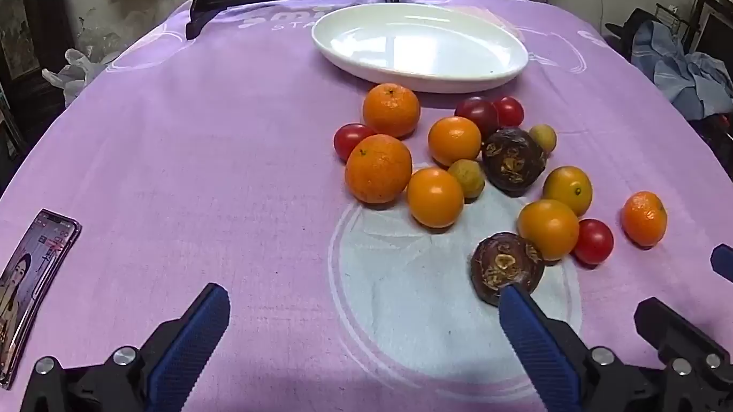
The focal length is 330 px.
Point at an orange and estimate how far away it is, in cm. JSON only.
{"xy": [378, 168], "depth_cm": 19.5}
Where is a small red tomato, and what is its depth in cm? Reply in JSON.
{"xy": [595, 245], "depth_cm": 16.7}
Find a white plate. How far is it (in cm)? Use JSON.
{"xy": [417, 47], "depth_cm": 37.8}
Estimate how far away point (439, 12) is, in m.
0.425
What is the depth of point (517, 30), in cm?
43.5
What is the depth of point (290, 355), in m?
0.149
